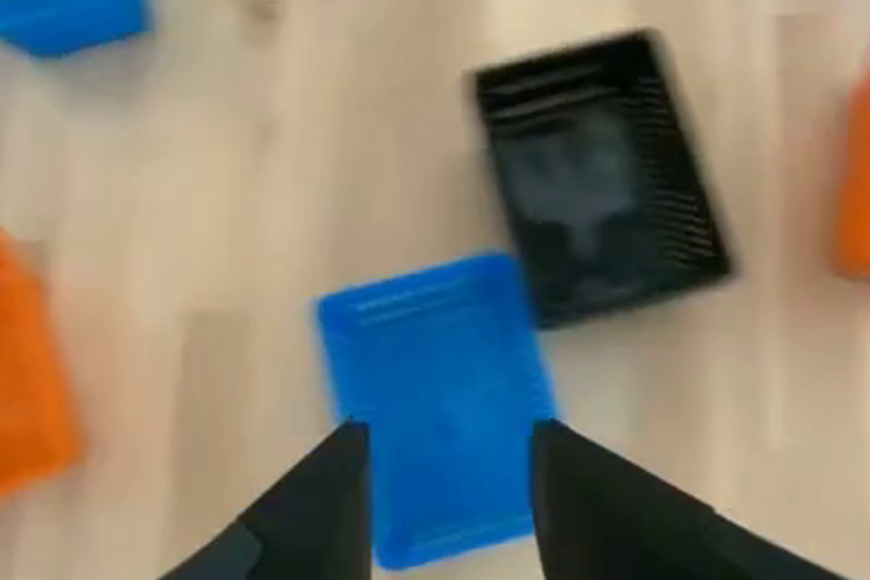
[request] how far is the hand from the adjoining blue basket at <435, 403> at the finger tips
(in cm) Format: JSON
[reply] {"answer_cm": 34.8}
